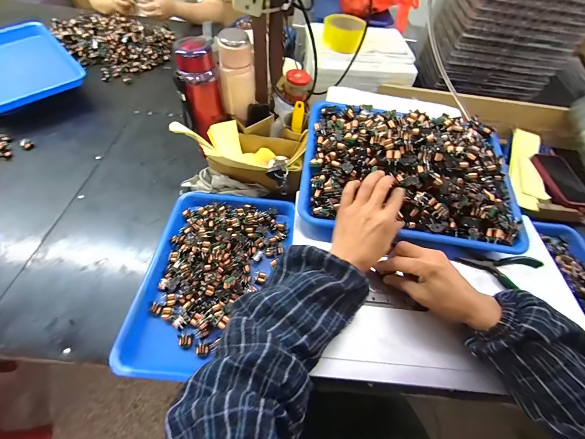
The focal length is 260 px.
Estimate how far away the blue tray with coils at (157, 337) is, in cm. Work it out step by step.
Endpoints: (244, 197), (163, 380)
Real size ≈ 35.2 cm
Apparent size = √((244 - 163)² + (380 - 197)²) = 200 px
Depth = focal length · real size / apparent size = 260 · 35.2 / 200 = 45.8 cm
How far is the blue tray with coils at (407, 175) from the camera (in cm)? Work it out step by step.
Endpoints: (300, 193), (520, 209)
Real size ≈ 34.1 cm
Apparent size = √((520 - 300)² + (209 - 193)²) = 221 px
Depth = focal length · real size / apparent size = 260 · 34.1 / 221 = 40.1 cm
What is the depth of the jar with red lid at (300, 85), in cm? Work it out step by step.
Endpoints: (293, 69), (293, 105)
Real size ≈ 9.7 cm
Apparent size = 105 - 69 = 36 px
Depth = focal length · real size / apparent size = 260 · 9.7 / 36 = 70.1 cm
